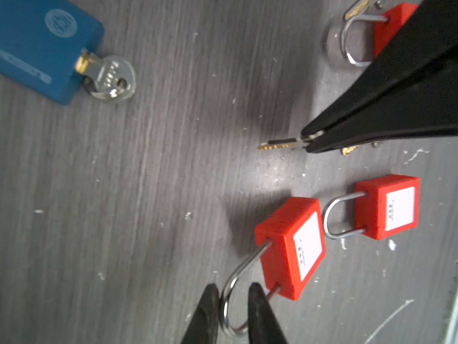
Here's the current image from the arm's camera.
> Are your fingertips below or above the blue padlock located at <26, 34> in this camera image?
below
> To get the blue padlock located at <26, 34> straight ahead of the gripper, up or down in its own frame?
up
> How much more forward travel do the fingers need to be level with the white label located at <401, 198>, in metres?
0.071
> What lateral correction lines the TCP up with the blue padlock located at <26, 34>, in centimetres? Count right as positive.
-8.0
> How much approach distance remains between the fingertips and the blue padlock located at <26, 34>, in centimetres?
3.7
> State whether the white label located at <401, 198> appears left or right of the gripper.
right
